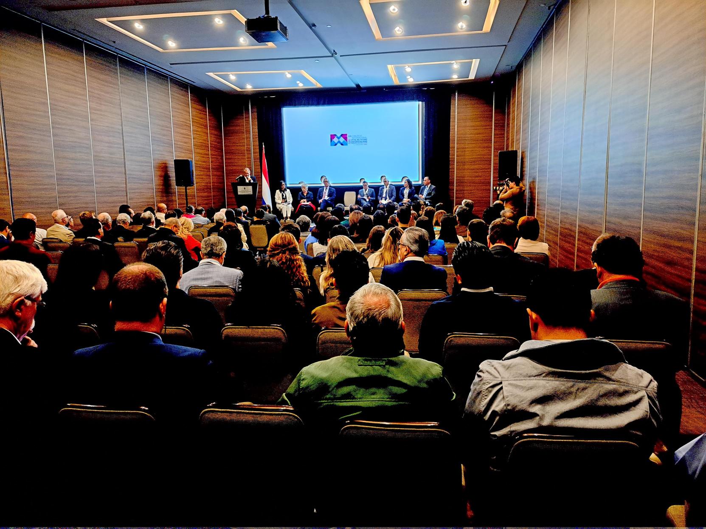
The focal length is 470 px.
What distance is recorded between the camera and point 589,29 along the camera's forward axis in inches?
237

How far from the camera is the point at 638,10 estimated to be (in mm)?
4504

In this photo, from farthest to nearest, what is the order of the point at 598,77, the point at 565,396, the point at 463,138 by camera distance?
the point at 463,138, the point at 598,77, the point at 565,396

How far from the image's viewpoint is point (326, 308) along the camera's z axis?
2818 millimetres

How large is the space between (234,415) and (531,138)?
32.1ft

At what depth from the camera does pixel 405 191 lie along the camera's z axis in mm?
13438

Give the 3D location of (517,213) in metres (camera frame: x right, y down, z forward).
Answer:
(3.50, -1.08, 9.97)

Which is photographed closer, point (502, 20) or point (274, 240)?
point (274, 240)

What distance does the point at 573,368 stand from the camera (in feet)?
4.65

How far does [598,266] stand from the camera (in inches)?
110

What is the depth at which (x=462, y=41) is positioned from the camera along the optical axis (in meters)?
9.34

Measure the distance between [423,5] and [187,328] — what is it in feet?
22.8

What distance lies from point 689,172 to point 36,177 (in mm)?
9124

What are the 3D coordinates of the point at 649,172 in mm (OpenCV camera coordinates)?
(2659, -831, 4211)

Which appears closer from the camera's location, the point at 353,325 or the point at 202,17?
the point at 353,325

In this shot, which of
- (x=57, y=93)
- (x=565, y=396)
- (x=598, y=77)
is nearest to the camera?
(x=565, y=396)

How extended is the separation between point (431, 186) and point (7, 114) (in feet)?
31.4

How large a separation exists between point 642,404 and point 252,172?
14605 mm

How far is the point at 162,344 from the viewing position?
180 cm

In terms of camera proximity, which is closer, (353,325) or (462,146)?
(353,325)

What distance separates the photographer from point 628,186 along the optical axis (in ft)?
15.4

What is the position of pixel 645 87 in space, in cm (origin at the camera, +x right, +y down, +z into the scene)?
(270, -164, 432)

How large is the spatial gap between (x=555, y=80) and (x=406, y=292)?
248 inches
